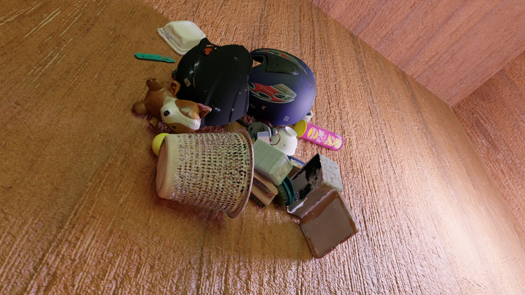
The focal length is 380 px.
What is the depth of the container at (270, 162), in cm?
109.7
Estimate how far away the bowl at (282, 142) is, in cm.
133.2
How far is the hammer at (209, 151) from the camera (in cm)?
112.4
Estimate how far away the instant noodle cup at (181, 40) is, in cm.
140.4
